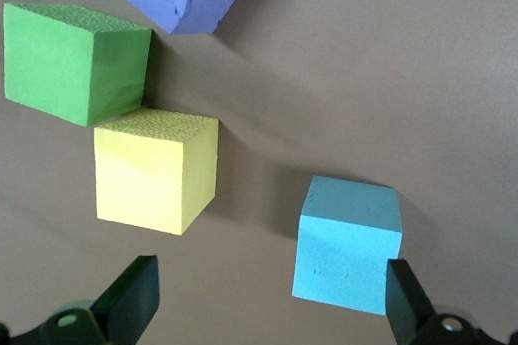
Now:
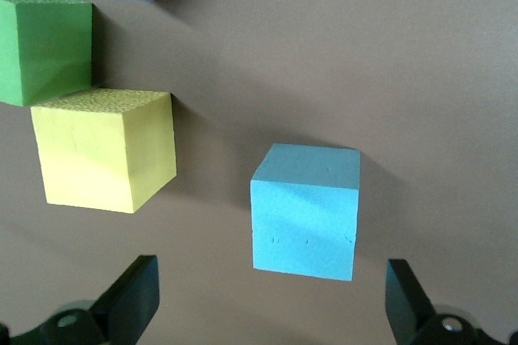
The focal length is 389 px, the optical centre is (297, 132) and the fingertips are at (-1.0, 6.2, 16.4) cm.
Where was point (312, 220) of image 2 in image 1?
[355, 256]
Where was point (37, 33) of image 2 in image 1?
[107, 59]
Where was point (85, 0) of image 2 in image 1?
[147, 26]
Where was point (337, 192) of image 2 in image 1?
[382, 233]
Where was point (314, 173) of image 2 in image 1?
[358, 211]
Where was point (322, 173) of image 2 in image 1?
[365, 212]
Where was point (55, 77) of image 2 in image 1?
[114, 98]
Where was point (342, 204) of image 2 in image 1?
[385, 244]
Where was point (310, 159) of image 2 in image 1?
[351, 196]
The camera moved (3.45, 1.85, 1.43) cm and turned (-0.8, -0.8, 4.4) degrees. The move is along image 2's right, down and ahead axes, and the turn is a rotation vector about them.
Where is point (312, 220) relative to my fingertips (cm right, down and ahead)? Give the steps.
Match in image 1: (355, 256)
Lens distortion: small
Without the rotation = (355, 256) rotated by (0.8, 0.8, -4.4) degrees = (369, 245)
Shift in x = 369 − 312 = 57 px
Pixels from centre = 369 − 297 = 72 px
Depth = (focal length × move right − pixels from centre × move ahead) ÷ shift = (389 × 3.45 − 72 × 1.43) ÷ 57 = (1342.05 − 102.96) ÷ 57 = 1239.09 ÷ 57 = 21.7 cm
Right of the camera = (x − centre x) × depth ÷ focal length = (312 − 297) × 21.7 ÷ 389 = 0.8 cm
Down from the camera = (y − centre y) × depth ÷ focal length = (220 − 132) × 21.7 ÷ 389 = 4.9 cm
Offset = (right, down, depth) − fingertips = (0.8, 4.9, 21.7) − (-1.0, 6.2, 16.4) = (1.8, -1.3, 5.3) cm
Would closing now pinch that exact spot? no
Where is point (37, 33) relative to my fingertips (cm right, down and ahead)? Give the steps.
Match in image 1: (107, 59)
Lens distortion: small
Without the rotation = (107, 59) rotated by (0.8, 0.8, -4.4) degrees = (108, 68)
Shift in x = 108 − 37 = 71 px
Pixels from centre = 108 − 297 = -189 px
Depth = (focal length × move right − pixels from centre × move ahead) ÷ shift = (389 × 3.45 − (-189) × 1.43) ÷ 71 = (1342.05 − (-270.27)) ÷ 71 = 1612.32 ÷ 71 = 22.7 cm
Right of the camera = (x − centre x) × depth ÷ focal length = (37 − 297) × 22.7 ÷ 389 = -15.2 cm
Down from the camera = (y − centre y) × depth ÷ focal length = (33 − 132) × 22.7 ÷ 389 = -5.8 cm
Offset = (right, down, depth) − fingertips = (-15.2, -5.8, 22.7) − (-1.0, 6.2, 16.4) = (-14.2, -12.0, 6.3) cm
Would closing now pinch that exact spot? no
